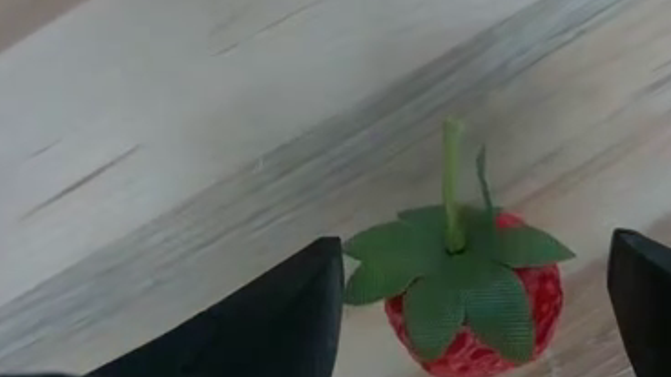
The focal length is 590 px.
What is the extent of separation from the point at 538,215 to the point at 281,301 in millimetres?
64

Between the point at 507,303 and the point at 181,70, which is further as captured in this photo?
the point at 181,70

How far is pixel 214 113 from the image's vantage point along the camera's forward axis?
0.124m

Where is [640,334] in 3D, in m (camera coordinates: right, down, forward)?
(0.048, 0.023, 0.087)

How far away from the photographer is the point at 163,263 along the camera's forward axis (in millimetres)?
133

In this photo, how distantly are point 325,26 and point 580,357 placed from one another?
89mm

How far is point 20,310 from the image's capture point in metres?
0.140

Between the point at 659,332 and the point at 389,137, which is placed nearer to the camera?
the point at 659,332

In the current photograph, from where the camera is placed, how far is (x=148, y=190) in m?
0.129

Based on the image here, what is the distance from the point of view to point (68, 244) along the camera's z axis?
5.30 inches

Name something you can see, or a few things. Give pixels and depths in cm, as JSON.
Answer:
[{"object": "toy strawberry", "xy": [464, 306], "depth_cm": 10.3}]

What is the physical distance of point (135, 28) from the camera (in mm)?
122

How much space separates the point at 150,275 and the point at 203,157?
0.095ft

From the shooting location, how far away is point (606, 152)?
0.375 ft

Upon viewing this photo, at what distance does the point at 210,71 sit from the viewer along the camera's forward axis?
122mm

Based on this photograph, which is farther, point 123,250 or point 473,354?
point 123,250

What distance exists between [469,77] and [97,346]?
10.0cm

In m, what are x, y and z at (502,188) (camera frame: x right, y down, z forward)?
(0.035, 0.000, 0.119)
